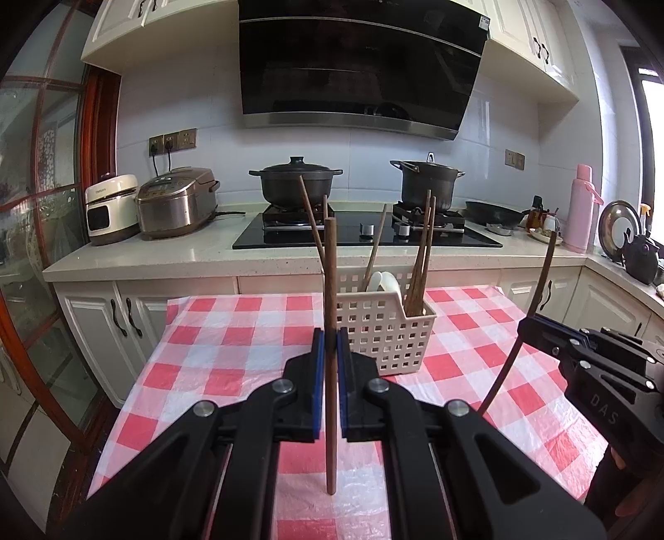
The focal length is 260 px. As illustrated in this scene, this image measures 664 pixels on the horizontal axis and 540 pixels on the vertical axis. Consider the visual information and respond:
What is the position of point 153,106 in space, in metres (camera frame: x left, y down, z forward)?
(0.832, -0.781, 0.793)

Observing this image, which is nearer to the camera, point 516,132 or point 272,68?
point 272,68

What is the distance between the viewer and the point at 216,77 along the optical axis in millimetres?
797

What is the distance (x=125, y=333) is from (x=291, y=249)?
597mm

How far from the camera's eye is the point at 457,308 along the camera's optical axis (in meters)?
0.54

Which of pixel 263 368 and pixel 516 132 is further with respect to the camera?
pixel 516 132

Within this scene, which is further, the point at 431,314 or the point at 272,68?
the point at 272,68

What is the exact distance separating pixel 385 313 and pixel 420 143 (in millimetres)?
1041

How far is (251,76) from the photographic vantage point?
0.68 m

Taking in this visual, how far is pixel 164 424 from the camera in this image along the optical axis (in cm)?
24.3

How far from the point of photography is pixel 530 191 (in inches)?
46.11

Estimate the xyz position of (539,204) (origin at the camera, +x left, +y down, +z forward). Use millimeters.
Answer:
(-1000, -328, 895)

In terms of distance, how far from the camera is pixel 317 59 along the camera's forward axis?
661 millimetres

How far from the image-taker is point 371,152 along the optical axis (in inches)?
40.71

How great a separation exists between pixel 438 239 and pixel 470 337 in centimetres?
36.1

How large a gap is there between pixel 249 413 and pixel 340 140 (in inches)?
44.02

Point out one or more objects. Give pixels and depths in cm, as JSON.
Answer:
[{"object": "white basket", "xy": [383, 327], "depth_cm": 31.4}]

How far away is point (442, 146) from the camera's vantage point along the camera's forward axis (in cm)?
104.6
